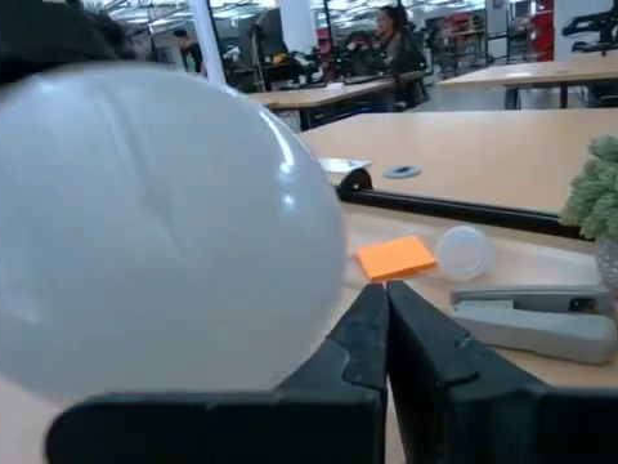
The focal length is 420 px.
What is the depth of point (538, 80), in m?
2.110
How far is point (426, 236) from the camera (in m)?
0.537
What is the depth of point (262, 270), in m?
0.108
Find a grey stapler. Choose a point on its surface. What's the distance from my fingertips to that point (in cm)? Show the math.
Where the fingertips would meet: pixel (391, 302), depth ≈ 10.9 cm
Grey stapler: pixel (552, 321), depth ≈ 30.8 cm
Forward = object depth − fingertip depth = 30.8 − 10.9 = 19.9 cm
Right of the fingertips ≈ 13.9 cm
Down from the fingertips ≈ 4.8 cm
Distance = √(forward² + right² + down²) = √(19.9² + 13.9² + 4.8²) = 24.7 cm
